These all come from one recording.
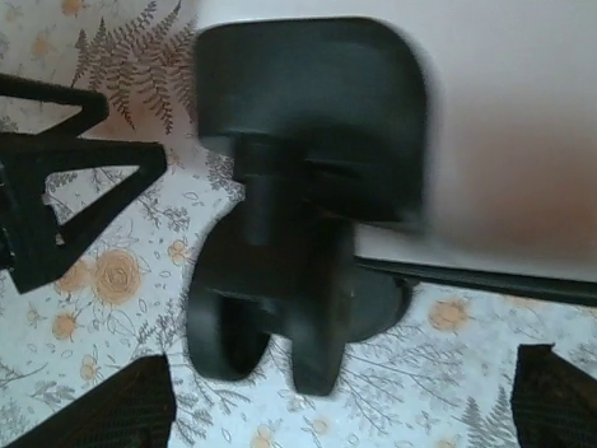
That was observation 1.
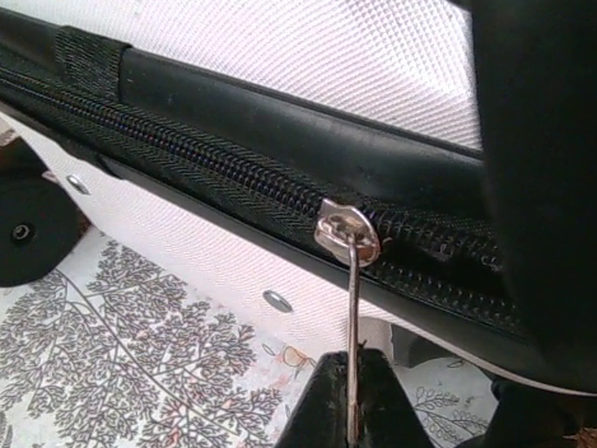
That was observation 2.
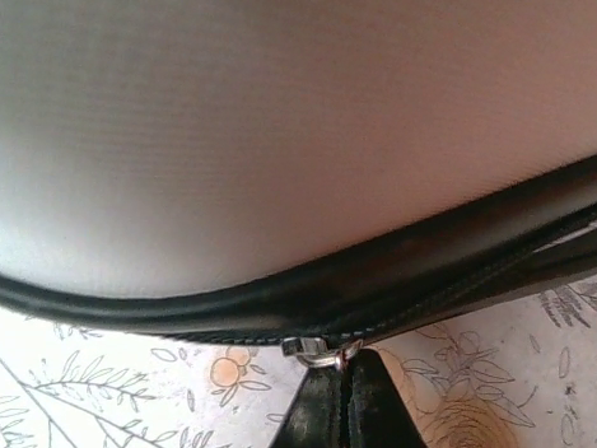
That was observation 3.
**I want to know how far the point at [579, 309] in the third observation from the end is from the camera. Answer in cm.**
27.8

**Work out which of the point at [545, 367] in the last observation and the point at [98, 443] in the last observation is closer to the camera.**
point at [98, 443] in the last observation

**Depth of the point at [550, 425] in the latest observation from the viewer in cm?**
18.0

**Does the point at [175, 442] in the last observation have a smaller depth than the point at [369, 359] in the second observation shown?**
no

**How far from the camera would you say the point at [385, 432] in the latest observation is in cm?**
6.2

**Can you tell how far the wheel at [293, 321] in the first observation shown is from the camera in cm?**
13.9

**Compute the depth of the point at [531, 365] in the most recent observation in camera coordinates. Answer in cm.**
18.8

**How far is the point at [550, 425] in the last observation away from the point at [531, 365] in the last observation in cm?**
2.2

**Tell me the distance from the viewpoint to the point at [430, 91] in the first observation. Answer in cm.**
11.3

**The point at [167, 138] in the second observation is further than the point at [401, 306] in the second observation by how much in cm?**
2.1

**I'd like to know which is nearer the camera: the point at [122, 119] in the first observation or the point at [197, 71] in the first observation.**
point at [197, 71] in the first observation

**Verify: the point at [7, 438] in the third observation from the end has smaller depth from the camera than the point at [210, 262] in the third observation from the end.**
no

